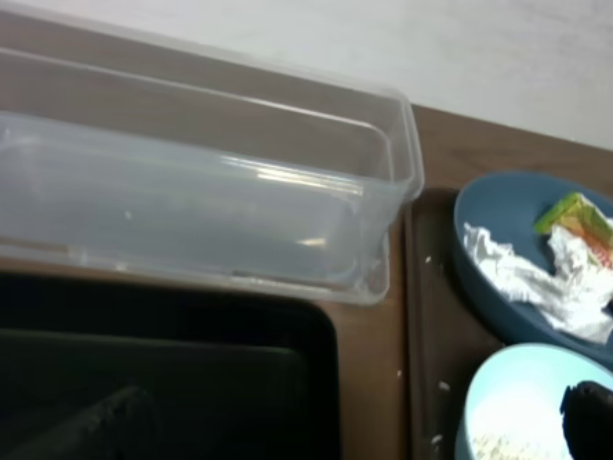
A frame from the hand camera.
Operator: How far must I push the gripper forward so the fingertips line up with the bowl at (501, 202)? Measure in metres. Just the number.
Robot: 0.320
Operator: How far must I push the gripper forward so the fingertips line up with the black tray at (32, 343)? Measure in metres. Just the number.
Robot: 0.129
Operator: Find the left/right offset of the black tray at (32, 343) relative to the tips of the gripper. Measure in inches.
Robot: left by 7.1
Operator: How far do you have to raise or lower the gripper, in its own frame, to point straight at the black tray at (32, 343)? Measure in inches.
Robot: down by 3.3
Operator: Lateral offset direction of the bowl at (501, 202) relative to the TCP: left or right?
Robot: right
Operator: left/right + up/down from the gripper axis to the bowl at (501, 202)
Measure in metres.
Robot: right by 0.134; down by 0.070
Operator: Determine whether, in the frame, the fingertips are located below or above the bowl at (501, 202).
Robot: below
